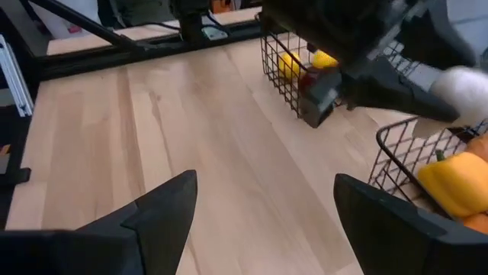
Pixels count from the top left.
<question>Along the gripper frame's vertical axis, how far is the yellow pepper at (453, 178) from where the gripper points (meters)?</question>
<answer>down 0.103</answer>
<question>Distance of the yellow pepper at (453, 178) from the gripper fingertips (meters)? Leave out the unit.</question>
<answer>0.330</answer>
